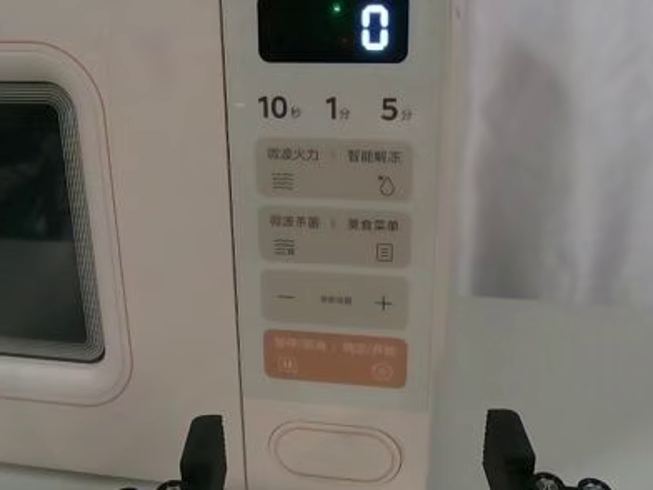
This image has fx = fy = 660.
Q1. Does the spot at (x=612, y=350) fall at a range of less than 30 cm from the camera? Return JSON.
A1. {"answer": false}

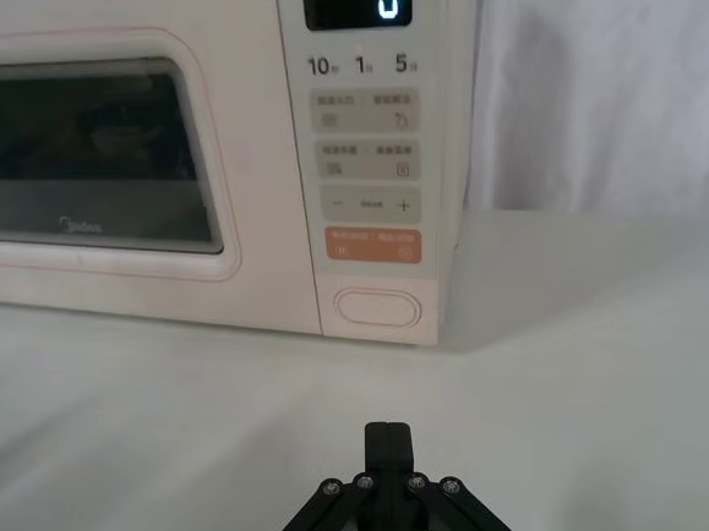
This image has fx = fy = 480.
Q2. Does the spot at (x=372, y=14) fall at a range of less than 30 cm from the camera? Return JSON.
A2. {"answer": true}

